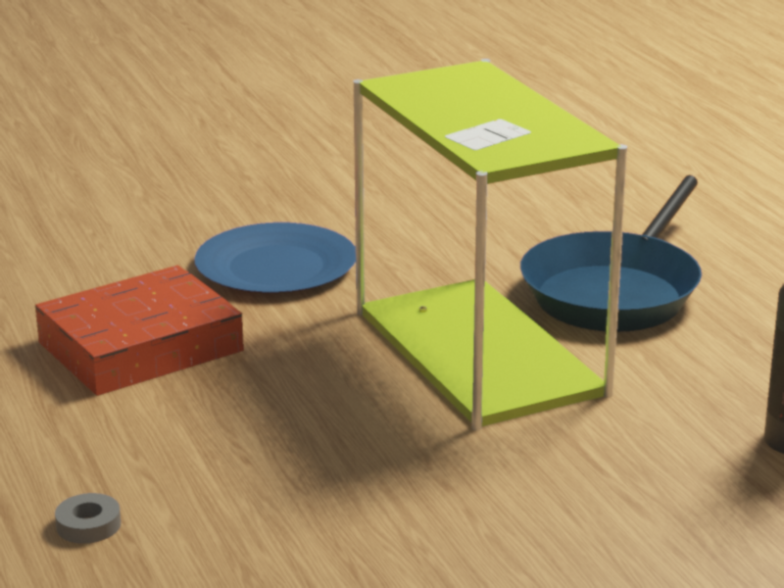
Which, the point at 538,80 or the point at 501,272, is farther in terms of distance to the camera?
the point at 538,80

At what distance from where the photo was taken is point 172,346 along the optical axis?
7.326 feet

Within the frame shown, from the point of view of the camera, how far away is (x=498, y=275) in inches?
98.09

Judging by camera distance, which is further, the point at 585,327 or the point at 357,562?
the point at 585,327

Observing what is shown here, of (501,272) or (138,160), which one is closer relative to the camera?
(501,272)

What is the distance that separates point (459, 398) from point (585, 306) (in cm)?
24.7

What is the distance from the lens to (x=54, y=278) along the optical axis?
8.162 feet

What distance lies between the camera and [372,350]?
230.0 centimetres

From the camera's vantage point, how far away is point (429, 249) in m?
2.569

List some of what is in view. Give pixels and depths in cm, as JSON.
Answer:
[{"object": "box", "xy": [138, 328], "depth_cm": 223.5}, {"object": "pan", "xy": [645, 275], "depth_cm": 248.1}]

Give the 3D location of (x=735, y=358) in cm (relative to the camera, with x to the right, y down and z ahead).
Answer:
(43.0, 8.0, 227.8)

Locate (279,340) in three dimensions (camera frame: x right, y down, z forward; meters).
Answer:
(-0.143, 0.059, 2.324)

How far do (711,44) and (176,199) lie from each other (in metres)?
1.158

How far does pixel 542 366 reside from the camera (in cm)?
223.1

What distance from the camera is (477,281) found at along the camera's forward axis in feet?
6.681

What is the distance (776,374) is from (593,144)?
331 mm

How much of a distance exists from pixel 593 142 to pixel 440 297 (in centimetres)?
41.5

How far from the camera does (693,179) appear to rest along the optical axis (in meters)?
2.607
